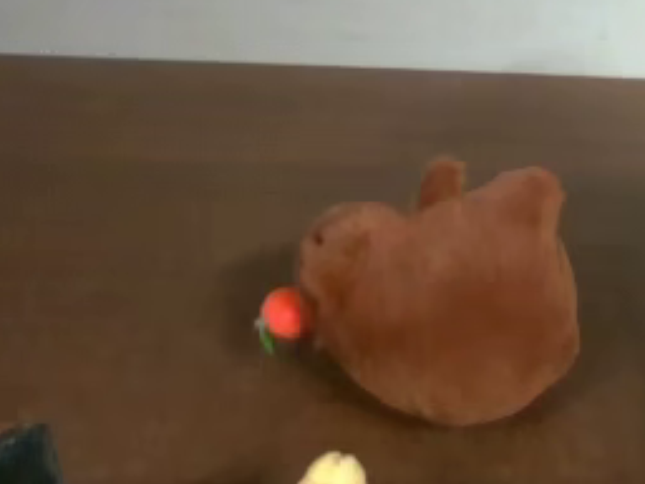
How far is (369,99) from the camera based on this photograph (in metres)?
0.57

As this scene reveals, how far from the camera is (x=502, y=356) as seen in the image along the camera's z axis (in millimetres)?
297

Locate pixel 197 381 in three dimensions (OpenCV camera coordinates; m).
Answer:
(-0.049, 0.057, 0.355)

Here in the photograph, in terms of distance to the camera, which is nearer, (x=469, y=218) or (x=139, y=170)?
(x=469, y=218)

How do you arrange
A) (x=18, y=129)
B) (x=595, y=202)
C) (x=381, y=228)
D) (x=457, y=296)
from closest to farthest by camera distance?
1. (x=457, y=296)
2. (x=381, y=228)
3. (x=595, y=202)
4. (x=18, y=129)

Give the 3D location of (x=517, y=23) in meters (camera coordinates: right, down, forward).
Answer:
(0.145, -0.162, 0.586)

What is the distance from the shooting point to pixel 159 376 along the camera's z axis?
0.36m

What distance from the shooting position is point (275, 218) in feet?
1.48

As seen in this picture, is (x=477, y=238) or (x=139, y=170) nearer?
(x=477, y=238)

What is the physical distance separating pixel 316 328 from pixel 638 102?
1.162 ft

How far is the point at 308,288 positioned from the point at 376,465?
7.1 centimetres

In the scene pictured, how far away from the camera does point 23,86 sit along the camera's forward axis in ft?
1.95

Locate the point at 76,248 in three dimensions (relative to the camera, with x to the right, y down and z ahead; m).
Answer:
(-0.120, 0.002, 0.437)

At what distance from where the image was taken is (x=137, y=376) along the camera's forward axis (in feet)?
1.18

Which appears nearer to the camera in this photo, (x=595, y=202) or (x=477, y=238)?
(x=477, y=238)

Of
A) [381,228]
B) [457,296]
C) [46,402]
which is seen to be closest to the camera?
[457,296]

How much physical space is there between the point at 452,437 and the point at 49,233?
241 mm

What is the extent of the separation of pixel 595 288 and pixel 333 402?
144 mm

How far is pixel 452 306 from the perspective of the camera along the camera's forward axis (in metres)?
0.30

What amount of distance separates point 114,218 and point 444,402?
22.8 cm

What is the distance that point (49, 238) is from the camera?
1.456 ft

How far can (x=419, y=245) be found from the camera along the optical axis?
305mm

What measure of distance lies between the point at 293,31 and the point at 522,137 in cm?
19.7
